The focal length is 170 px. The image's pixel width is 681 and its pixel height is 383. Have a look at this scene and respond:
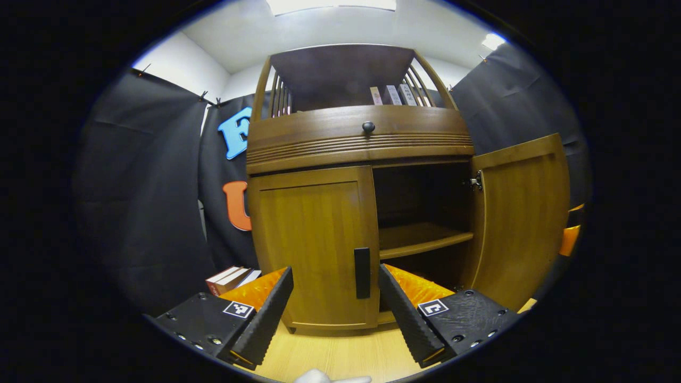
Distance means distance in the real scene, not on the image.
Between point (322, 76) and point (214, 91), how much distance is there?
1.359m

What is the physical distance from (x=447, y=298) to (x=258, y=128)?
1.437 feet

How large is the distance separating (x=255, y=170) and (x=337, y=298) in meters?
0.369

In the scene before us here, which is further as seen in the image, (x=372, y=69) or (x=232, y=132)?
(x=232, y=132)

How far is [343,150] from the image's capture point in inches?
12.69

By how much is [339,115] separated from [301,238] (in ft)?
0.993

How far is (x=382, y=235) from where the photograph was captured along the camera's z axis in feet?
1.612

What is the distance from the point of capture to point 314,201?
0.326 meters

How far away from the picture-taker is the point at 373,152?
0.319 m

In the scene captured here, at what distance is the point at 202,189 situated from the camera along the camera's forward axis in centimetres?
73.5

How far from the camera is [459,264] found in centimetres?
36.3

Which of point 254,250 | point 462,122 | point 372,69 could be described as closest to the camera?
point 462,122

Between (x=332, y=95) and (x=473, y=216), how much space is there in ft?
2.609

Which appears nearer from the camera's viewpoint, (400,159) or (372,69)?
(400,159)

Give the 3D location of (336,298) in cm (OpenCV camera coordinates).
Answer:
(-0.4, 27.1, 32.2)

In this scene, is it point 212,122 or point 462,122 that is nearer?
point 462,122

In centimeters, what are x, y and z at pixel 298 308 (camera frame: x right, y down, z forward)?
(-9.9, 32.5, 32.7)

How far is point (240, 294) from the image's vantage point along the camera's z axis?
0.082m

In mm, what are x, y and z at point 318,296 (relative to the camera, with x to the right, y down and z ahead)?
(-46, 266, 324)

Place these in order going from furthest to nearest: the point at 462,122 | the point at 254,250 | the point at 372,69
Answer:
the point at 254,250 → the point at 372,69 → the point at 462,122

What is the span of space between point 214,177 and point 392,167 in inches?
35.85

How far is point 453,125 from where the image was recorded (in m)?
0.313

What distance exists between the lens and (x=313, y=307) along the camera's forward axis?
1.066ft
